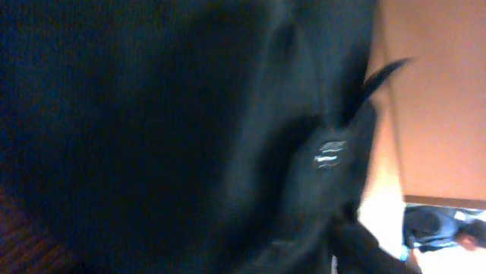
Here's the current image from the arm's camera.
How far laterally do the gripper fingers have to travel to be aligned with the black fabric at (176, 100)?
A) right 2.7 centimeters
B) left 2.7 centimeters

B) left 2.7 centimeters

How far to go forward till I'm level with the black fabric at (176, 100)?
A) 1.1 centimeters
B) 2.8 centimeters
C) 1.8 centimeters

B) 2.8 centimeters

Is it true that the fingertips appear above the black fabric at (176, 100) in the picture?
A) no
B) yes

A) no

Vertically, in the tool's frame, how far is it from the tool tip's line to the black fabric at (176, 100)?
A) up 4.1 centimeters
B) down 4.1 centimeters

A) up 4.1 centimeters

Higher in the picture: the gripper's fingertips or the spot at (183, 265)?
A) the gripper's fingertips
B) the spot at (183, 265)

A) the gripper's fingertips

